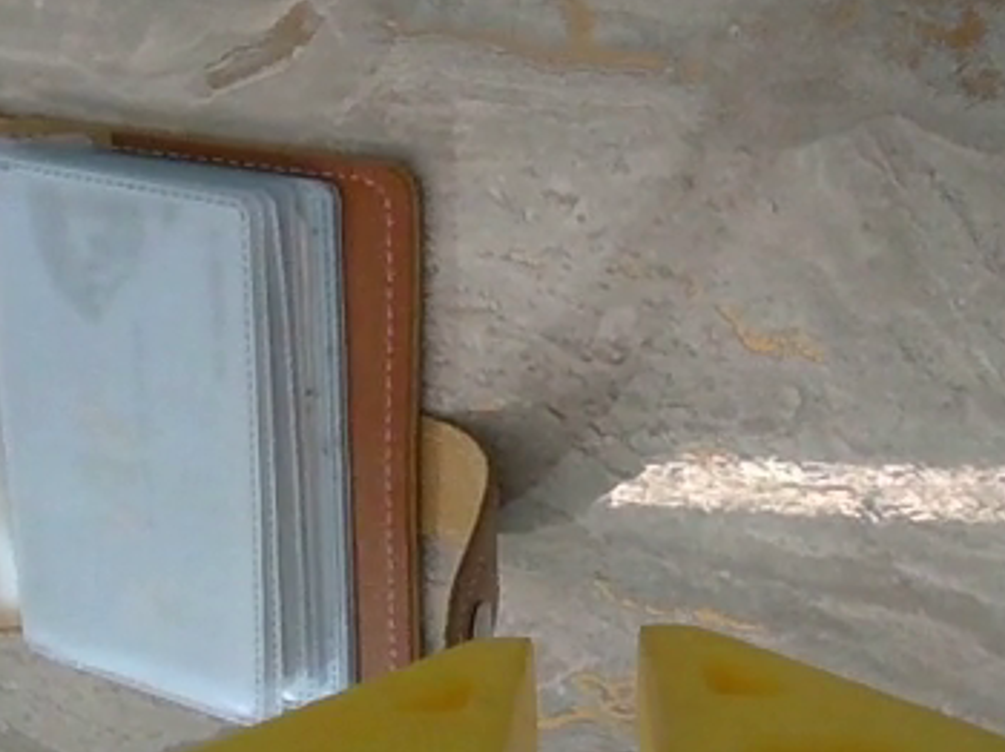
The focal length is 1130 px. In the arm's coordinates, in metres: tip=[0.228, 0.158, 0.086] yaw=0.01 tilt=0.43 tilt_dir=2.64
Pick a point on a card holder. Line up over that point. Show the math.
Card holder: pixel (142, 403)
Spot straight below the gripper: (777, 391)
Error right in the picture ≈ -0.101 m
Error up in the picture ≈ -0.009 m
Picture right, in the arm's axes = (cos(yaw), sin(yaw)) = (cos(0.01), sin(0.01)) = (1.000, 0.010)
Picture up, in the arm's axes = (-sin(yaw), cos(yaw)) = (-0.010, 1.000)
Move = error right · picture right + error up · picture up = -0.101 · (1.000, 0.010) + (-0.009) · (-0.010, 1.000) = (-0.101, -0.010) m
Target = tip + move = (0.228, 0.158) + (-0.101, -0.010) = (0.127, 0.148) m
Length of the move = √((-0.101)² + (-0.010)²) = 0.101 m
Lined up to begin with (within 0.02 m)? 0.101 ≥ 0.02, so no
